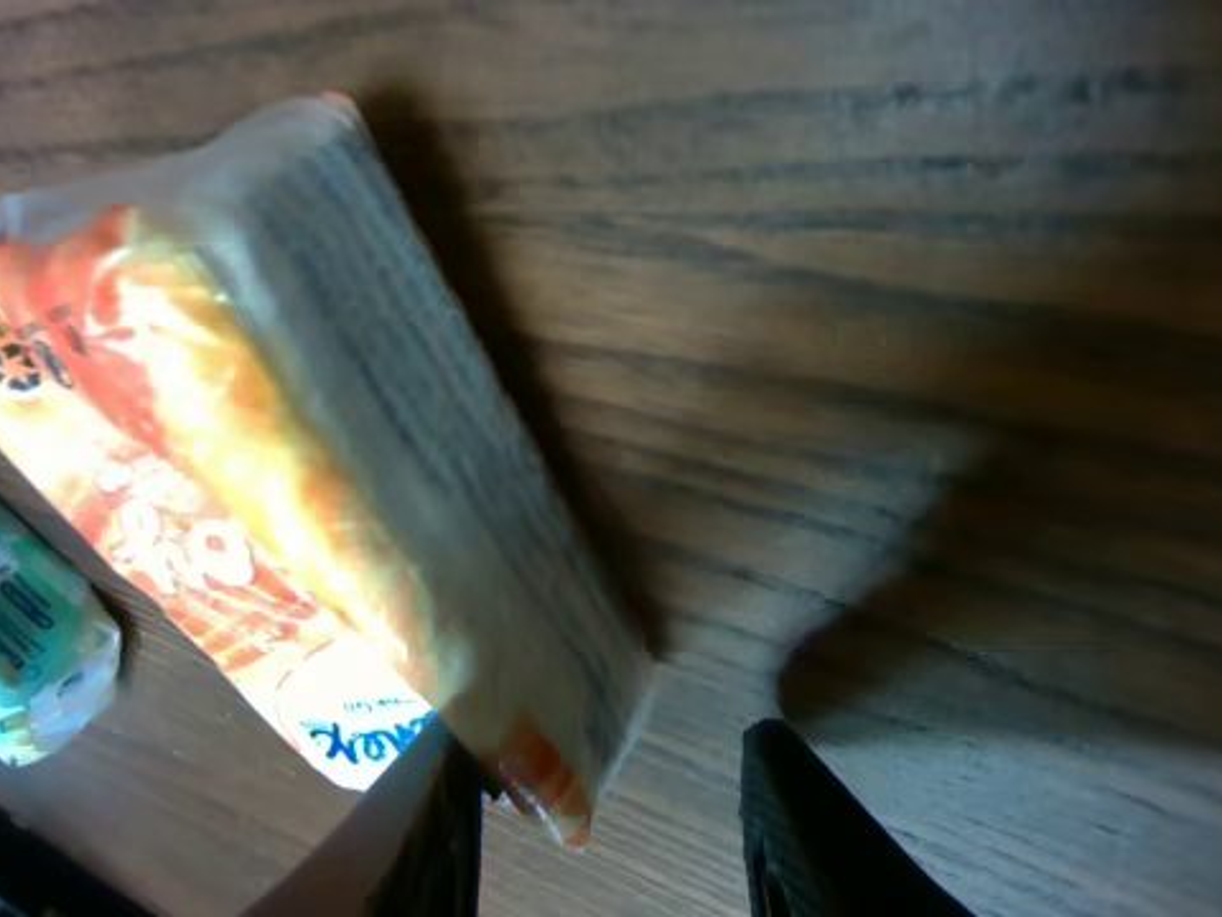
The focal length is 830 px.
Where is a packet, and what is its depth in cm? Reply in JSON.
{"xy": [187, 322], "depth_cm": 6.2}
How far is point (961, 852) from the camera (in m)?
0.095
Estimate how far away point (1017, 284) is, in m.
0.059
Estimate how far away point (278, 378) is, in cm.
6.5
